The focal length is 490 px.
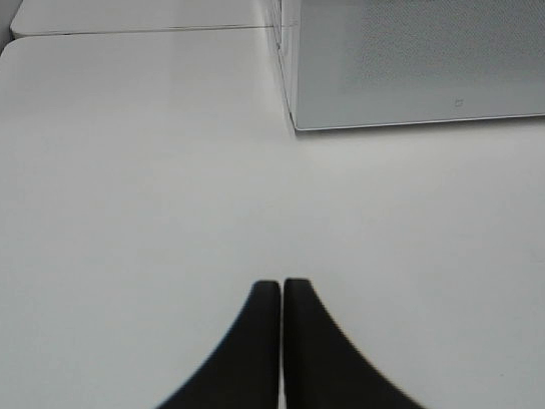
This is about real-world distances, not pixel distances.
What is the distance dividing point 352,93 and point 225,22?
286 millimetres

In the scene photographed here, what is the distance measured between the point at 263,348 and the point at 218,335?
315 millimetres

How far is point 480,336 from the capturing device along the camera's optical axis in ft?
1.27

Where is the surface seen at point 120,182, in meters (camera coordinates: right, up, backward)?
(-0.151, 0.022, -0.496)

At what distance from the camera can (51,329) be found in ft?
1.29

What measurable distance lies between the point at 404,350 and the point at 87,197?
12.59 inches

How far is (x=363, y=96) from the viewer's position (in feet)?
1.65

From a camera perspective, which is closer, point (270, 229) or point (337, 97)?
point (270, 229)

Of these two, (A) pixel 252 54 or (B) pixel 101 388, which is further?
(A) pixel 252 54

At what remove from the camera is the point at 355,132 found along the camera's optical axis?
1.784 feet

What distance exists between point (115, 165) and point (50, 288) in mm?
145

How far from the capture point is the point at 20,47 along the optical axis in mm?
656

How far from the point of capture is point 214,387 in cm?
7.4

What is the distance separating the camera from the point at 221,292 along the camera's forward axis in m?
0.41

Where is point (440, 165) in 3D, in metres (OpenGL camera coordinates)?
(0.174, 0.040, -0.510)

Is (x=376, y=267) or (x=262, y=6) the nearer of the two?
(x=376, y=267)

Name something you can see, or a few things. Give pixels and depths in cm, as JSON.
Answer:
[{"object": "white microwave", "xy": [443, 47], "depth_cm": 46.3}]

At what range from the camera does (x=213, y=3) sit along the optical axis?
0.73 meters
